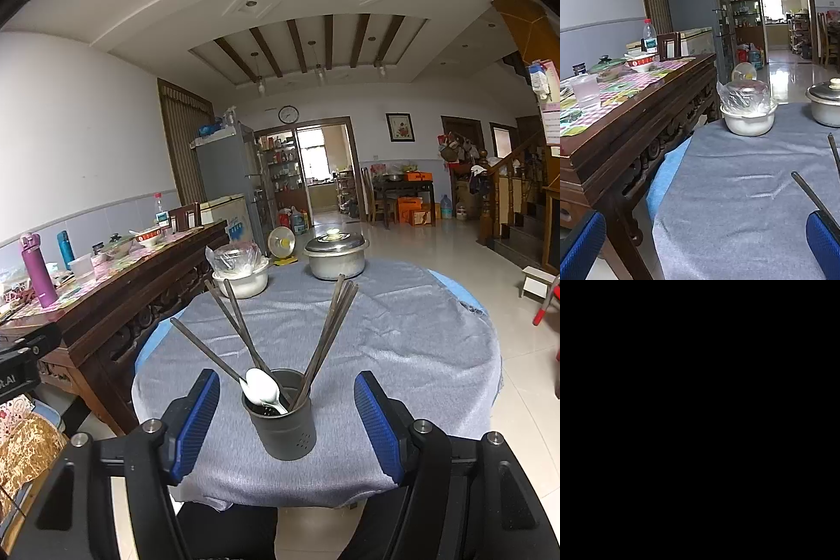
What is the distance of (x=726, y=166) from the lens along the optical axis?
64.9cm

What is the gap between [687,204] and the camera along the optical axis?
0.535 m

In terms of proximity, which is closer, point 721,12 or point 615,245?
point 615,245

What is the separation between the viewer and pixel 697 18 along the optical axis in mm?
2954

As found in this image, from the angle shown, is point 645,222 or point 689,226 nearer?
point 689,226

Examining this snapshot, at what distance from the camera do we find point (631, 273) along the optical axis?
1.765ft

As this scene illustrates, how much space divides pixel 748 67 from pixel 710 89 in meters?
1.842

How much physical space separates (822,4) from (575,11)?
4.282 meters

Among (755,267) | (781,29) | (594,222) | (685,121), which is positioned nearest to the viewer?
(594,222)

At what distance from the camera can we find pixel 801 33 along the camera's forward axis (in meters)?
4.516

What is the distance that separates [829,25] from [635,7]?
3.403 metres

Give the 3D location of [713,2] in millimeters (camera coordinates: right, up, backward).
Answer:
(168, 1715, -2801)

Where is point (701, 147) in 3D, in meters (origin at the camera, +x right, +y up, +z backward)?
(0.004, -0.022, -0.760)

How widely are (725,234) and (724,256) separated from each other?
5.1 centimetres

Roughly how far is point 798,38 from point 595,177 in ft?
17.080

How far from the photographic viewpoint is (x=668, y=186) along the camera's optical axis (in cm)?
59.9

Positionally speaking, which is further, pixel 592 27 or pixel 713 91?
pixel 592 27

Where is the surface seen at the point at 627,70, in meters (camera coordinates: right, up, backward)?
(-0.298, 0.287, -0.976)

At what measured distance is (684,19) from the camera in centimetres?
300.4

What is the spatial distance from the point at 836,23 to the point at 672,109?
4204 millimetres

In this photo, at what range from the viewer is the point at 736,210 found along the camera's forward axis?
1.633 feet

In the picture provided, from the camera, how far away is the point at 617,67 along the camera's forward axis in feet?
3.080

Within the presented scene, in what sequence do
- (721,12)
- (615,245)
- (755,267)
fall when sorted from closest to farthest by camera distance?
(755,267) < (615,245) < (721,12)
